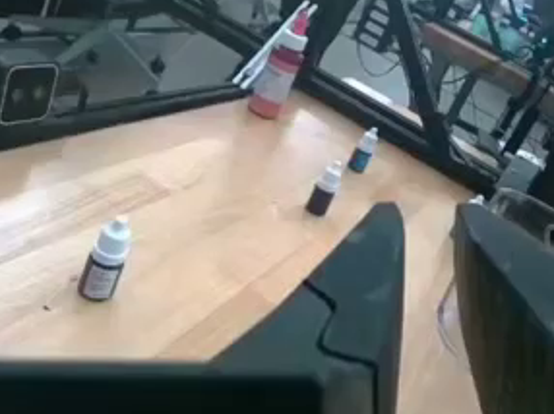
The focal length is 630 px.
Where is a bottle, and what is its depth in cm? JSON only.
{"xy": [105, 264], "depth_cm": 33.3}
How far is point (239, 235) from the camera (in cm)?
45.8
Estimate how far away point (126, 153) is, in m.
0.49
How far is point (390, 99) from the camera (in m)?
0.85
